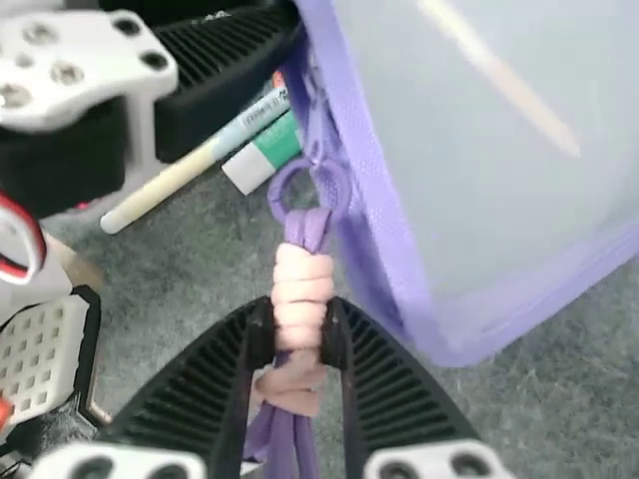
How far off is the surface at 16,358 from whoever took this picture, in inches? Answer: 9.0 in
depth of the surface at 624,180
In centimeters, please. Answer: 23.4 cm
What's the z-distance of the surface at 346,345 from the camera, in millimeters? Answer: 111 mm
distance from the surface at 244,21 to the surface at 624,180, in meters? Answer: 0.208 m
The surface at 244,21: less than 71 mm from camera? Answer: Nope
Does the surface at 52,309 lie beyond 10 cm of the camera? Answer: Yep
